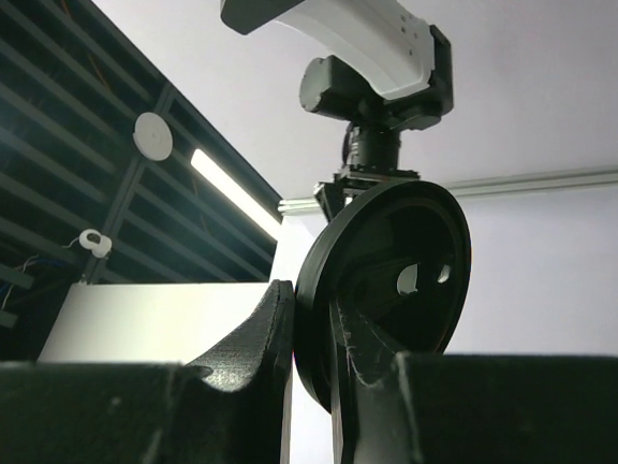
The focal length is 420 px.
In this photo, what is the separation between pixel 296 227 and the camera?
1151mm

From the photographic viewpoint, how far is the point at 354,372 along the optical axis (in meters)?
0.071

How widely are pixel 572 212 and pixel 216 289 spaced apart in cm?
90.5

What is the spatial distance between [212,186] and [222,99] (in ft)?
4.228

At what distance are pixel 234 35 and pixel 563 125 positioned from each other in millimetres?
584

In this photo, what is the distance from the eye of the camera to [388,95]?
41.2 cm

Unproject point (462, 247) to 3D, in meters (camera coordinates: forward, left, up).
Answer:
(0.170, -0.063, -0.006)

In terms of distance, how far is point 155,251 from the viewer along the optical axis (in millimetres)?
1803

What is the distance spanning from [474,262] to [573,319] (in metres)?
0.211

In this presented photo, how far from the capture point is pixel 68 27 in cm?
162.8

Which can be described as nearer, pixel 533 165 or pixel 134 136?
pixel 533 165

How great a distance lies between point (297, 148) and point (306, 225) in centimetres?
25.6

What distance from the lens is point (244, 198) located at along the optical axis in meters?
2.155

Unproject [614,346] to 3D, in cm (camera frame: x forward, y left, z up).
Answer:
(69.2, -52.0, -19.5)

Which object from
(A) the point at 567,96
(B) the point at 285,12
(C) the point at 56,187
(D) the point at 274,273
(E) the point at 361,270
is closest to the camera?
(E) the point at 361,270

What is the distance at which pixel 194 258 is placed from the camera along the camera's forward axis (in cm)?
198.0

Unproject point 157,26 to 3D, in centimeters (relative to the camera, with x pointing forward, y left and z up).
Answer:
(71.3, 25.4, 34.4)

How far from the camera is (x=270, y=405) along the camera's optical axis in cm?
6.5

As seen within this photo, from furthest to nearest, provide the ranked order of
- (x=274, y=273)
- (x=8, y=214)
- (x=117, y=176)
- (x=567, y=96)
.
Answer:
(x=117, y=176) > (x=8, y=214) > (x=274, y=273) > (x=567, y=96)

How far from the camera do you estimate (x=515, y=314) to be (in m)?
0.792

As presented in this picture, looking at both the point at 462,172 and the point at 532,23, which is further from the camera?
the point at 462,172

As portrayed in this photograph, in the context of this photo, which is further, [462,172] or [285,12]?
[462,172]

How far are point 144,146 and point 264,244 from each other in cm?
87.0
